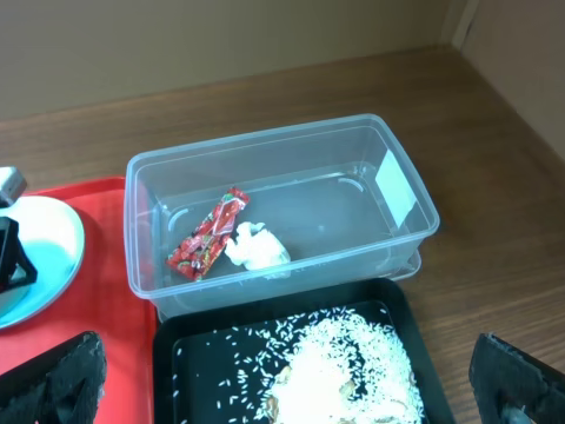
**Can the hand, opened 10 cm, get around the red wrapper?
Options: Yes | No**
Yes

**Estimate the actual length of the red wrapper.
Options: 24.5 cm | 13.0 cm**
13.0 cm

**How far is the red wrapper from me, looking through this camera?
Options: 8.4 cm | 26.0 cm | 45.7 cm | 14.8 cm**
45.7 cm

**How far off is the plate at pixel x=51, y=229 from whoever took this picture?
Options: 81.2 cm | 49.7 cm**
49.7 cm

